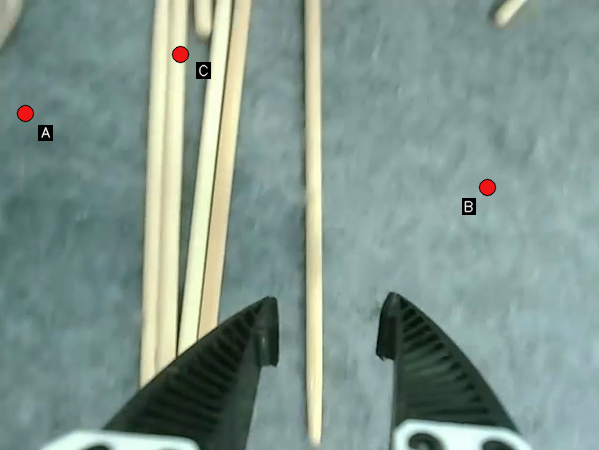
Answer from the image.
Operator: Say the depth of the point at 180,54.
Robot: 14.7 centimetres
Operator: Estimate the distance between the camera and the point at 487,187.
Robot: 16.4 centimetres
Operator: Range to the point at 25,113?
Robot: 13.9 centimetres
